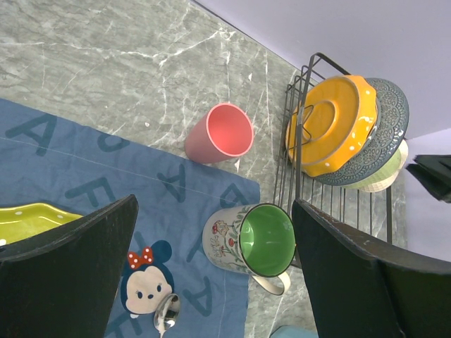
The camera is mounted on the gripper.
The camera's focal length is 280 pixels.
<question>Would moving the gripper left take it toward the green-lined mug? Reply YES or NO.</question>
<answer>NO</answer>
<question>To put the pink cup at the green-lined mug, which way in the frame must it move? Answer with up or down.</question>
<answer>down</answer>
